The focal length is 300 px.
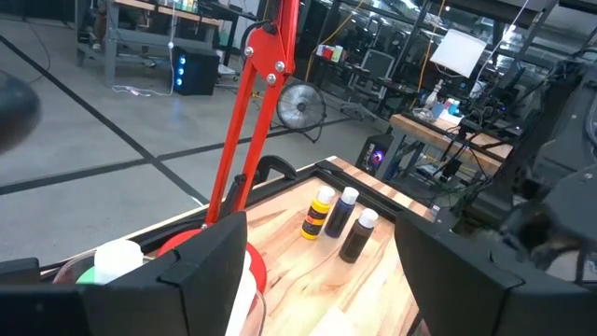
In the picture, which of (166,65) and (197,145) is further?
(166,65)

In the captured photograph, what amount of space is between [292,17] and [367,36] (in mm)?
4958

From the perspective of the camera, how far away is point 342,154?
3536mm

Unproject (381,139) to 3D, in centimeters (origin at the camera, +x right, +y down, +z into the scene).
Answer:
(70.4, -27.1, 260.4)

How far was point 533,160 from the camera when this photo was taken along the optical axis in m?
0.365

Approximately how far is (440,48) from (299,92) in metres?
1.823

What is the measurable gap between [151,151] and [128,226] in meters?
0.843

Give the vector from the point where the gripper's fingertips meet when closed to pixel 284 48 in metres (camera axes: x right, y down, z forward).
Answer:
(-0.025, -0.128, 0.158)

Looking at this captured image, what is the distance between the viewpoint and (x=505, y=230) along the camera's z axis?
334 mm

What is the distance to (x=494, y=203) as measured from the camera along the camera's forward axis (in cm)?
57.6

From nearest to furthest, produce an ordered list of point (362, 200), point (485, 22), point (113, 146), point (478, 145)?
1. point (362, 200)
2. point (478, 145)
3. point (113, 146)
4. point (485, 22)

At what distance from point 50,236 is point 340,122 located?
12.924 feet

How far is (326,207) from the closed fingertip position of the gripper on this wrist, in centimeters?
41.9

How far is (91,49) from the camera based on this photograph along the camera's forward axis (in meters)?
3.120

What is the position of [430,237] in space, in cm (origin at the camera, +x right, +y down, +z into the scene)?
(3.7, 1.9, 8.4)

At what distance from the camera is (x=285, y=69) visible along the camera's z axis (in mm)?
272

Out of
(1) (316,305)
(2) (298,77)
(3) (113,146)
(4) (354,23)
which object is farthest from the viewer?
(2) (298,77)

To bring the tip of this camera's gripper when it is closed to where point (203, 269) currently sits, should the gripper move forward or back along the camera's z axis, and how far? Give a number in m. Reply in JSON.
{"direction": "back", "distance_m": 0.044}

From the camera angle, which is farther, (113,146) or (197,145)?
(197,145)

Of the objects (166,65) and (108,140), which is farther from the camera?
(166,65)

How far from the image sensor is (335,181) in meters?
0.767

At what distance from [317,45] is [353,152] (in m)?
2.291

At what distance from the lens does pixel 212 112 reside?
10.949ft

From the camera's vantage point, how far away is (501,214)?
1.866ft

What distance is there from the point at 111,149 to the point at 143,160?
22.7 cm

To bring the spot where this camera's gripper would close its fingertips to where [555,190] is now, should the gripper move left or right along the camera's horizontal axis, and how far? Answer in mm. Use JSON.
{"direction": "right", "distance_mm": 220}

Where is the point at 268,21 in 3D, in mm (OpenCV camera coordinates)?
(-29, -134, 268)
